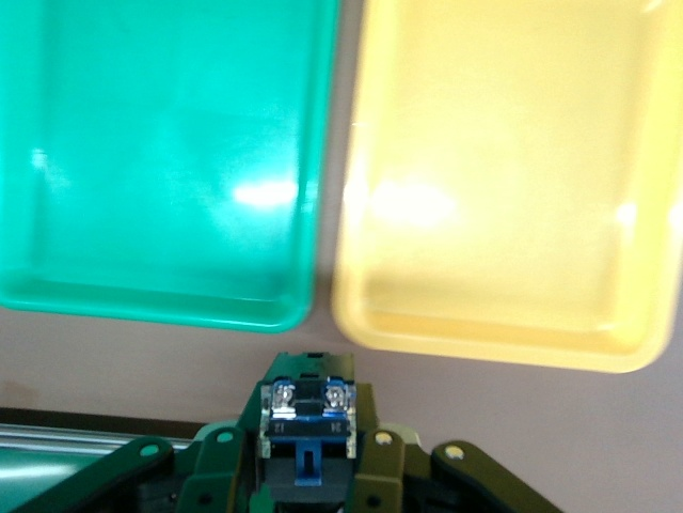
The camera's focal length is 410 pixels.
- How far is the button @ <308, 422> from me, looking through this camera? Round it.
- 12 centimetres
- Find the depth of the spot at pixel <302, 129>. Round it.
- 33 centimetres
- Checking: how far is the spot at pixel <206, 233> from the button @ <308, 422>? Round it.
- 25 centimetres
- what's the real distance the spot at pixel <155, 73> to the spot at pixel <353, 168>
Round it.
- 18 centimetres
